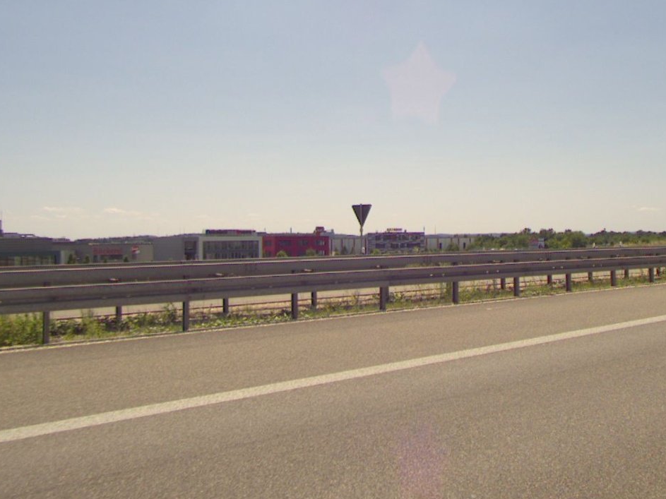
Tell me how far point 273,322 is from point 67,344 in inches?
118

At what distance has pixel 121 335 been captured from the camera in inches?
392

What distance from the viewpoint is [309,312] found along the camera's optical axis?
1324cm

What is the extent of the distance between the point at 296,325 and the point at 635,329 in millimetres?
4829

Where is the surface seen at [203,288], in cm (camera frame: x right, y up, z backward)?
(-195, -56, -1072)

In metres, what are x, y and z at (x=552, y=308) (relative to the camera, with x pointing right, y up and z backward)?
(3.86, -1.00, -12.17)

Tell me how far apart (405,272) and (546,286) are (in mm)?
5410

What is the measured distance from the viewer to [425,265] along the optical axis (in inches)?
650

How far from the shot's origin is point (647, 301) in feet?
43.9

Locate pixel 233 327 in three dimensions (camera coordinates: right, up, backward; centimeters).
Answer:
(-143, -108, -1026)

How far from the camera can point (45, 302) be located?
9.33m

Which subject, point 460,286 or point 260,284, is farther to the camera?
point 460,286

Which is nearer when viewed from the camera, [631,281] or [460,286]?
[460,286]

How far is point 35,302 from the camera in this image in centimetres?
925

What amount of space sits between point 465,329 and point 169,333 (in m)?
4.12

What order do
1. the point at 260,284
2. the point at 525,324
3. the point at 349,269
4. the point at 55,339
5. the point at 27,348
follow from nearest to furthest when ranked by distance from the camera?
the point at 27,348 < the point at 55,339 < the point at 525,324 < the point at 260,284 < the point at 349,269

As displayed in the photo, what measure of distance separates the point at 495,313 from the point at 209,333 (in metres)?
4.76

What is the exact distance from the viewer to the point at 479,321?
1070 cm

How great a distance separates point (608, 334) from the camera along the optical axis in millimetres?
9370

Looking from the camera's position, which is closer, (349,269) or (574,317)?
(574,317)

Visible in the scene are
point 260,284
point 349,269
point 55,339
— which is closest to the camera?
point 55,339

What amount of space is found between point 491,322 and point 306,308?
4179 millimetres

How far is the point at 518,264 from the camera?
15092 mm
